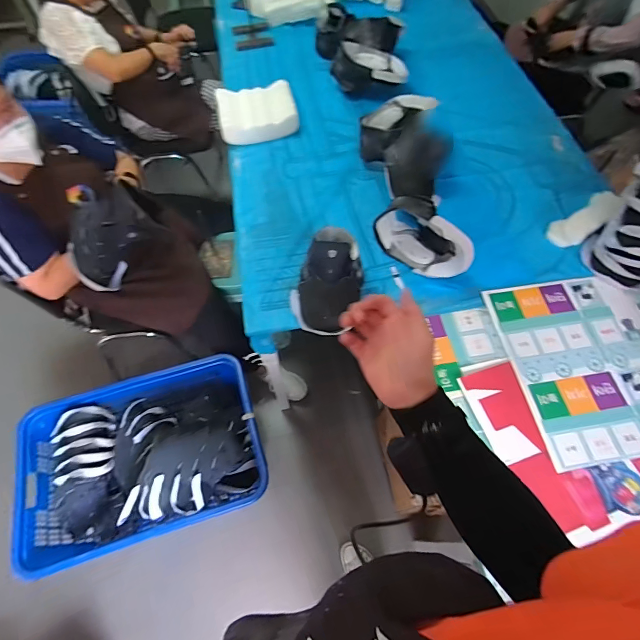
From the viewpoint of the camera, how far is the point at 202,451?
47.57 inches

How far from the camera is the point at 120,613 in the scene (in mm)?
1323

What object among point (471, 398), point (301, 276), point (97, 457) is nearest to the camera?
point (471, 398)

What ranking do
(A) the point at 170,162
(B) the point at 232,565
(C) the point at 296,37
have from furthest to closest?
(A) the point at 170,162 → (C) the point at 296,37 → (B) the point at 232,565

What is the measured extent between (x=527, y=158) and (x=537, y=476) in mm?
1069

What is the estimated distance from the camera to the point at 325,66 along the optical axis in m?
1.622

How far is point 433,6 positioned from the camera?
5.865 ft

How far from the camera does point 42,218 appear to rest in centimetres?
113.8

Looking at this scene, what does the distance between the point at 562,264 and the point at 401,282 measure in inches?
21.18

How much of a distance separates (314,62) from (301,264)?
104.8 centimetres

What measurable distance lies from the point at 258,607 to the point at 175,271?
1269mm

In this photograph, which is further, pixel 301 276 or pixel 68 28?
pixel 68 28

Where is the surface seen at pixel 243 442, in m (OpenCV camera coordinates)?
(-0.266, 0.426, 1.370)

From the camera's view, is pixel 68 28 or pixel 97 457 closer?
pixel 97 457

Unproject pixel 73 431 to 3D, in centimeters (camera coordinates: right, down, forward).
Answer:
(-81.9, 37.2, 130.9)

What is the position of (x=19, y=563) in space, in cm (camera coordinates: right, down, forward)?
(-83.6, 67.7, 109.3)

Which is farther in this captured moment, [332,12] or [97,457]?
[332,12]

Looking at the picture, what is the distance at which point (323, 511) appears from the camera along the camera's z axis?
5.262 ft

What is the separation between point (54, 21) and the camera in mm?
1521

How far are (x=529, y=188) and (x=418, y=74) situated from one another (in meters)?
0.757

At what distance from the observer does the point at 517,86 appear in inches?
59.34

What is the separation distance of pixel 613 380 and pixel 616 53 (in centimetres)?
142.0

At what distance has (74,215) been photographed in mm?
1183
